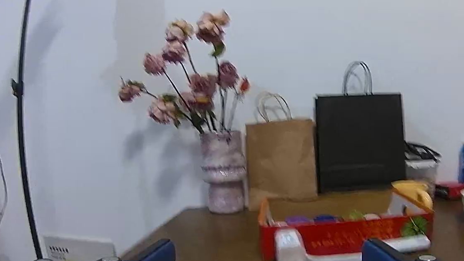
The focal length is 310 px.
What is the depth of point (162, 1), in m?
0.971
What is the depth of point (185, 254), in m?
0.598
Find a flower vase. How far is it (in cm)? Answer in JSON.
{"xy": [223, 178], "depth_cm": 88.8}
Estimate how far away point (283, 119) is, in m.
0.973
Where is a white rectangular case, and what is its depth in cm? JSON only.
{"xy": [289, 256], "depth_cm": 44.9}
